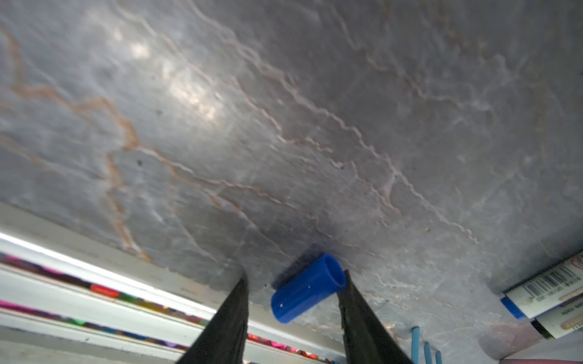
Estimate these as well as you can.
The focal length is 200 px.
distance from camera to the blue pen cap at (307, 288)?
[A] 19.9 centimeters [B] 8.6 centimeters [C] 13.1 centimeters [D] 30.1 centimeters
B
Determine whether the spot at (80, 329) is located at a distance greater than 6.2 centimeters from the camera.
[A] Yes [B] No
A
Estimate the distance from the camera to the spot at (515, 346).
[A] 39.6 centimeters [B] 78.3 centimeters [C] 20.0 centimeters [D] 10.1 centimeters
C
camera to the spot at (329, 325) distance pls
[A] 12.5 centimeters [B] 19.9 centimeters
A
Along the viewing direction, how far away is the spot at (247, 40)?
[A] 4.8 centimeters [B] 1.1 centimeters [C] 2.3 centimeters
A
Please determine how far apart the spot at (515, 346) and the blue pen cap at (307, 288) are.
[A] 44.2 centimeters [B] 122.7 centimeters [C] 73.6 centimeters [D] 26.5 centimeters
D
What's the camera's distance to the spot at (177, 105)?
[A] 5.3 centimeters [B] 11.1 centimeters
A
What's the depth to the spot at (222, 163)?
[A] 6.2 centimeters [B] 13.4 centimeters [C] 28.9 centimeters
A
